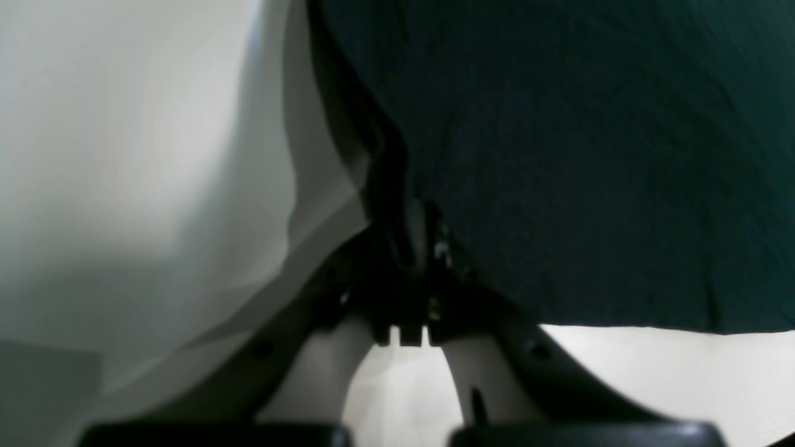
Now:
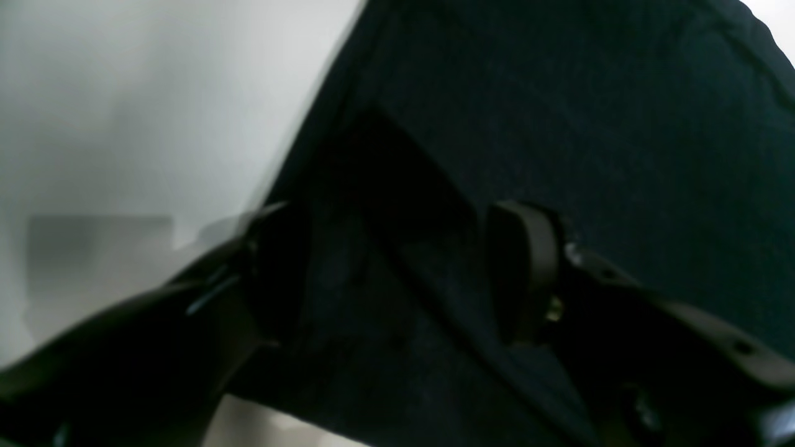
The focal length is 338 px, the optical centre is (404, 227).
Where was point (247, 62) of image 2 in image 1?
out of view
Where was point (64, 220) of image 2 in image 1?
out of view
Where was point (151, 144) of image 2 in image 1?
out of view
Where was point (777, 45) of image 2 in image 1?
out of view
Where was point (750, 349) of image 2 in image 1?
on the gripper
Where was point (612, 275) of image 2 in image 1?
on the gripper
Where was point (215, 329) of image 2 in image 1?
on the gripper
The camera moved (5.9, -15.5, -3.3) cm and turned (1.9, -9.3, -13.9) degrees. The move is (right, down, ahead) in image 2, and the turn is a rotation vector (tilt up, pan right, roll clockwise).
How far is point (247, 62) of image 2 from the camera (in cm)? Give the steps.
Match in image 1: out of view, so can't triangulate
Depth by eye ≈ 14.9 cm
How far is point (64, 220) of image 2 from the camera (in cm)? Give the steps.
Match in image 1: out of view, so can't triangulate
Depth by eye ≈ 13.4 cm
